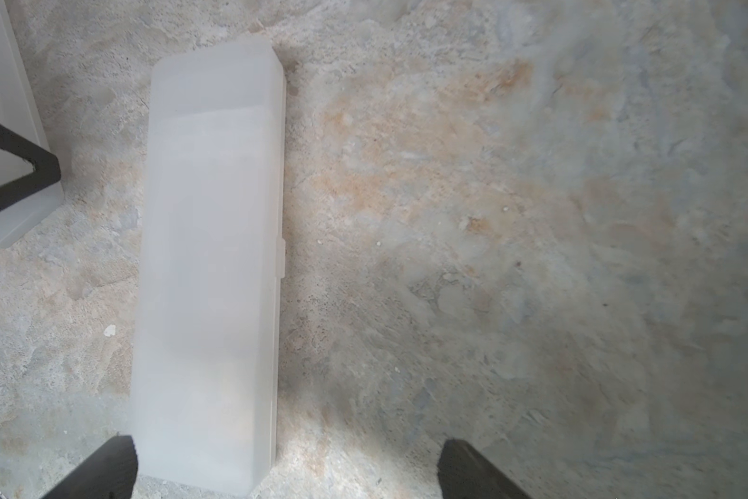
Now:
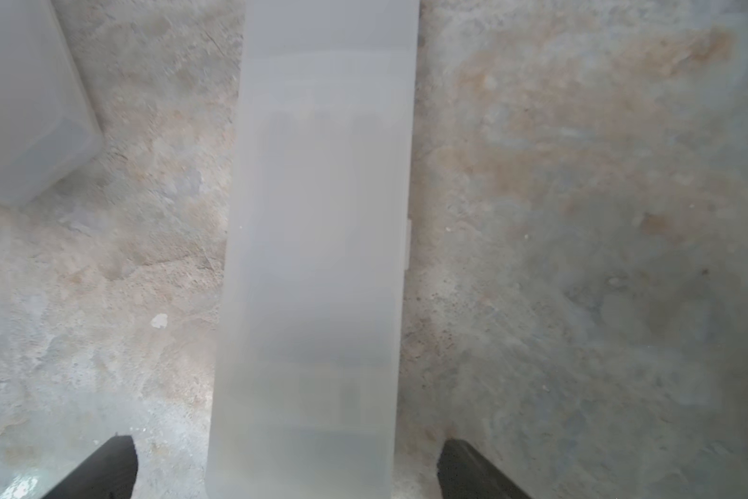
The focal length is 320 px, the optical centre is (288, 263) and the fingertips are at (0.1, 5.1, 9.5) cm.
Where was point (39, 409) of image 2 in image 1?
[25, 407]
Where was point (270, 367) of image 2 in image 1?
[175, 366]
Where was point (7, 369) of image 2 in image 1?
[3, 376]
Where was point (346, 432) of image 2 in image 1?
[228, 413]
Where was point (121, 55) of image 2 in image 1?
[81, 122]
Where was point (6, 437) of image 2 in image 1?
[2, 431]
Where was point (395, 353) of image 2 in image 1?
[270, 348]
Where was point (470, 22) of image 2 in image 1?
[331, 72]
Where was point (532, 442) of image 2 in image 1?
[389, 416]
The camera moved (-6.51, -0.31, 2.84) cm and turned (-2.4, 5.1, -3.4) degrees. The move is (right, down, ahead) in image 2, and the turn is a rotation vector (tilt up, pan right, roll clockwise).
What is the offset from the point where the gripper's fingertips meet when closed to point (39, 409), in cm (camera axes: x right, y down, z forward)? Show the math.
In image 1: (25, 407)
Lens distortion: small
Without the rotation = (25, 407) rotated by (2.4, -5.1, 3.4) degrees = (-30, 385)
Parallax in x = -30 - 39 = -69 px
Pixels from centre = -30 - 288 = -318 px
Depth = (focal length * move right - pixels from centre * move ahead) / parallax = (320 * (-6.51) - (-318) * 2.84) / (-69) = (-2083.2 - (-903.12)) / (-69) = -1180.08 / (-69) = 17.1 cm
Right of the camera ≈ -13.4 cm
Down from the camera ≈ 7.3 cm
From the fingertips = (right, down, depth) - fingertips = (-13.4, 7.3, 17.1) - (0.1, 5.1, 9.5) = (-13.5, 2.2, 7.6) cm
Is that point where the fingertips would close? no
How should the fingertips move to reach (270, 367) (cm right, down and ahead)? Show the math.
In image 1: (175, 366)
Lens distortion: small
Without the rotation = (175, 366) rotated by (2.4, -5.1, 3.4) degrees = (138, 347)
Parallax in x = 138 - 270 = -132 px
Pixels from centre = 138 - 288 = -150 px
Depth = (focal length * move right - pixels from centre * move ahead) / parallax = (320 * (-6.51) - (-150) * 2.84) / (-132) = (-2083.2 - (-426)) / (-132) = -1657.2 / (-132) = 12.6 cm
Right of the camera ≈ -0.7 cm
Down from the camera ≈ 3.8 cm
From the fingertips = (right, down, depth) - fingertips = (-0.7, 3.8, 12.6) - (0.1, 5.1, 9.5) = (-0.8, -1.3, 3.1) cm
Is that point where the fingertips would close? no
